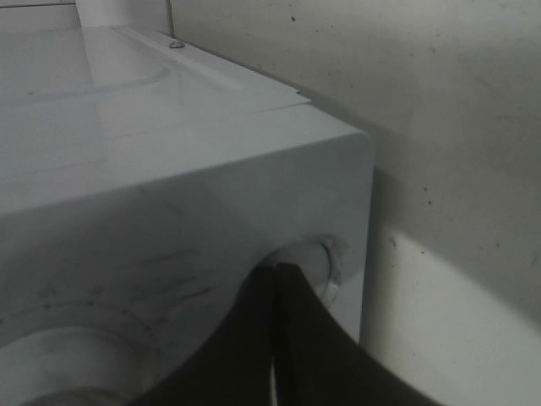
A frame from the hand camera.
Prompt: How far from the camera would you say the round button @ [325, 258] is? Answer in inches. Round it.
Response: Somewhere near 5 in.

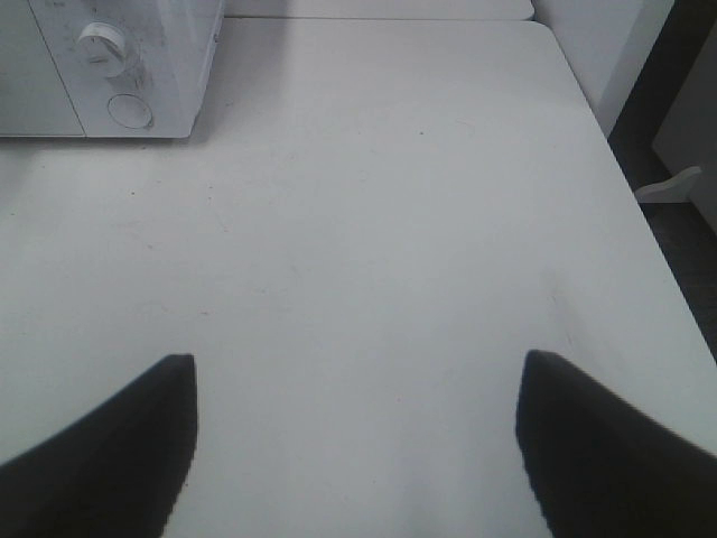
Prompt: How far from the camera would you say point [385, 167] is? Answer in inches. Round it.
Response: Somewhere near 20 in.

